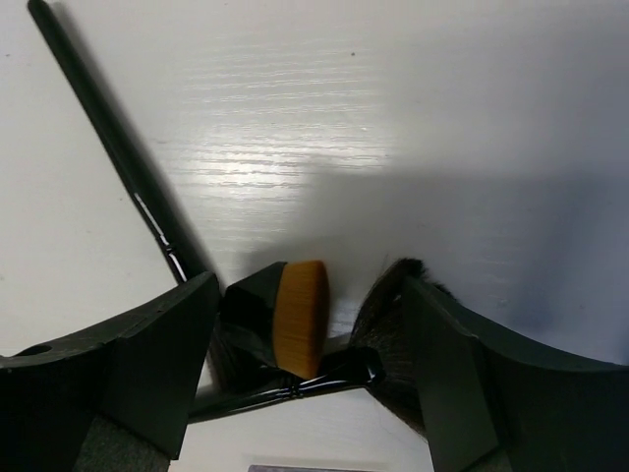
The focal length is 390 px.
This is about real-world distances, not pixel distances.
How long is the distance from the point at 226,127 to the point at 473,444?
0.132m

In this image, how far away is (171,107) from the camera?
154 millimetres

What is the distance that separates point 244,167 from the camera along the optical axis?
0.154m

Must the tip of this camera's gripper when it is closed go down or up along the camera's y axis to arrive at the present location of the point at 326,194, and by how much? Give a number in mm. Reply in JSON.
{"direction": "up", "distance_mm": 34}

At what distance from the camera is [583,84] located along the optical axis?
12.3cm

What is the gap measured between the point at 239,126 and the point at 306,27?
0.044 metres

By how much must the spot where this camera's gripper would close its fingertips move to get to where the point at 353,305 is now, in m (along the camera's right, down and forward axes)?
(0.018, 0.010, 0.008)

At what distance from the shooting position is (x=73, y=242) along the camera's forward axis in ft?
0.591

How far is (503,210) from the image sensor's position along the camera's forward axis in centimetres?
13.6

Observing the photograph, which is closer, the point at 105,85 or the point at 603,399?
the point at 603,399

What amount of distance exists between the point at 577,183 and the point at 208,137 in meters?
0.136

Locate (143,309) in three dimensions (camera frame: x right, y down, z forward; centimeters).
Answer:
(-4.9, 2.1, 10.4)

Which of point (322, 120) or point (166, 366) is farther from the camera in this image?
point (322, 120)

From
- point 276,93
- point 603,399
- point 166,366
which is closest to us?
point 603,399

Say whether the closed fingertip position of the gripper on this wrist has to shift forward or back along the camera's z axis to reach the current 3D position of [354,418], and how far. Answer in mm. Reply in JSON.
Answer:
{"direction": "forward", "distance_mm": 20}

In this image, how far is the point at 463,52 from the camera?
128 mm

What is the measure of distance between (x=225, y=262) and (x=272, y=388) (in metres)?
0.059

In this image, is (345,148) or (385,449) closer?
(345,148)

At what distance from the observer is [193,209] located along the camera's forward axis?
16.3cm

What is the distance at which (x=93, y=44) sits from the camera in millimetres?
155

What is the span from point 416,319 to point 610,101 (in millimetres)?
94

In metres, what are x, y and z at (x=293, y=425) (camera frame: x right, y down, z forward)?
(-0.014, 0.089, 0.177)

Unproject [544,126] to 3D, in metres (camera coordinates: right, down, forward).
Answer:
(0.074, -0.036, 0.128)

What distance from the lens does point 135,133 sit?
0.160 m

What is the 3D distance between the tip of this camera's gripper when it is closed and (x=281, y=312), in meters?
0.016

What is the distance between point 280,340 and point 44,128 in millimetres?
141

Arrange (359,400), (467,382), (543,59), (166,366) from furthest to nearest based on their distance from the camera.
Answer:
(359,400) → (543,59) → (166,366) → (467,382)
